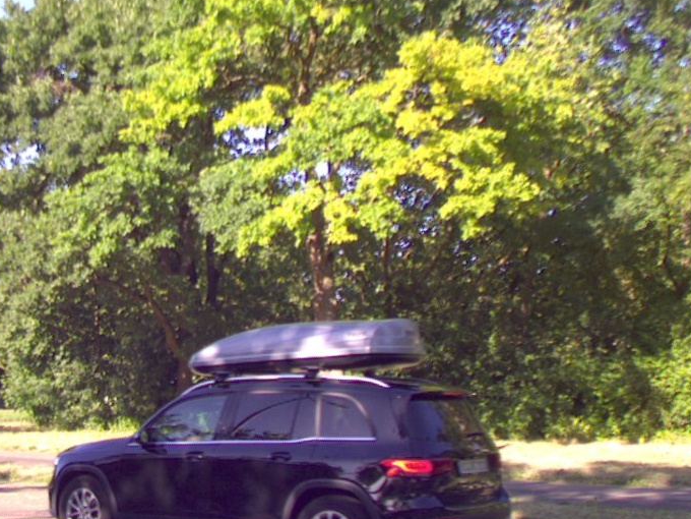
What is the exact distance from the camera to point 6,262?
22205 millimetres

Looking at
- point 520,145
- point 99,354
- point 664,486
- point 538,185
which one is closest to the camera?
point 664,486

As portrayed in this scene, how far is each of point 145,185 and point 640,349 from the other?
1446cm

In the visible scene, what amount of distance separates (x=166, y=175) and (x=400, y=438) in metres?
13.3

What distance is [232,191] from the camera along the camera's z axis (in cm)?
1986

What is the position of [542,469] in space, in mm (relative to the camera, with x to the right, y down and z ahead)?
(1494, 1618, 8505)

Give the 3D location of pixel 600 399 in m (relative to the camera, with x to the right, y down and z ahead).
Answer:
(6.09, 3.44, 27.37)

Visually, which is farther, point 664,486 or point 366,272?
point 366,272

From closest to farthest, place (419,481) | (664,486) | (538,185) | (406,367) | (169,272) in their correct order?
1. (419,481)
2. (406,367)
3. (664,486)
4. (538,185)
5. (169,272)

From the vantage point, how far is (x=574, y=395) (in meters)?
26.8

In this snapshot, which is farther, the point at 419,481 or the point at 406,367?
the point at 406,367

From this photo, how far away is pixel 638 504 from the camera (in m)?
14.0

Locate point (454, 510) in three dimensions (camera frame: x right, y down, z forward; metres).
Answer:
(0.76, 1.77, 7.66)

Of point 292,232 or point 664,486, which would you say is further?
point 292,232

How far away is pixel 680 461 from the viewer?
19320 mm

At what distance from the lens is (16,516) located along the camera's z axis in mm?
11830

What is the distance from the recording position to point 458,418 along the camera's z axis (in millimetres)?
7936

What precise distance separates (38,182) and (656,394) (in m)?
14.8

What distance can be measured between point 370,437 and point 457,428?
709mm

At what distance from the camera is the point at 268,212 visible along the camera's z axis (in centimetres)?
1950

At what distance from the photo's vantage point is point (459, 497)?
7615mm

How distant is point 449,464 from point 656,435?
17.9 metres

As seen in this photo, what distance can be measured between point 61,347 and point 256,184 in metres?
12.4
